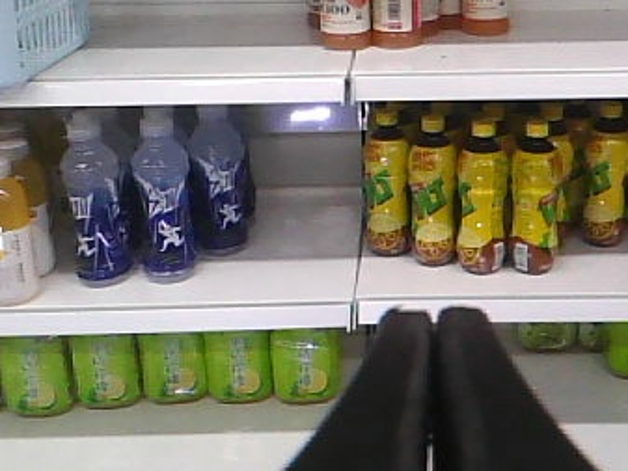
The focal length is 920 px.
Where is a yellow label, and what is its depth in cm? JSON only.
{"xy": [537, 170], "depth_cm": 116.2}
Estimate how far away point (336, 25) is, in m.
1.151
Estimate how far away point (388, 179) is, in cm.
123.1
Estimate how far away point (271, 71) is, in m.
1.072
